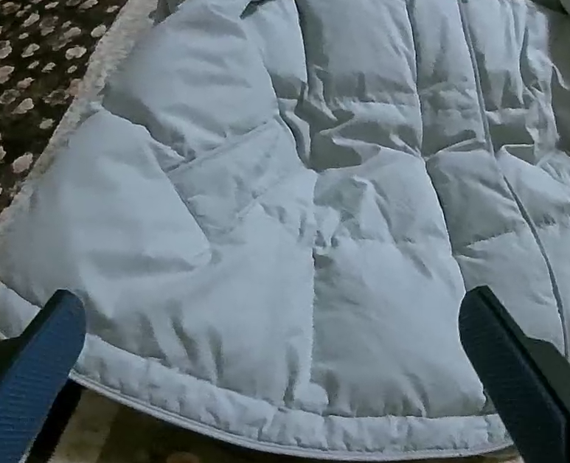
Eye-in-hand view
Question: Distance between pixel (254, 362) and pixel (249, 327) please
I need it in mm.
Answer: About 17 millimetres

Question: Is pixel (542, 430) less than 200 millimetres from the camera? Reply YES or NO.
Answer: YES

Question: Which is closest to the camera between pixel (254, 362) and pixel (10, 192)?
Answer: Pixel (254, 362)

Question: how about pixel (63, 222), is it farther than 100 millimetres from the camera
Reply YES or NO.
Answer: YES

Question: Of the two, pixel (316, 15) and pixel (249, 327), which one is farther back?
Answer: Pixel (316, 15)

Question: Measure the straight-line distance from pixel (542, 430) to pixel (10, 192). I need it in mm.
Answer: About 519 millimetres

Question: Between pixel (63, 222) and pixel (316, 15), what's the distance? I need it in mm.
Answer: About 290 millimetres

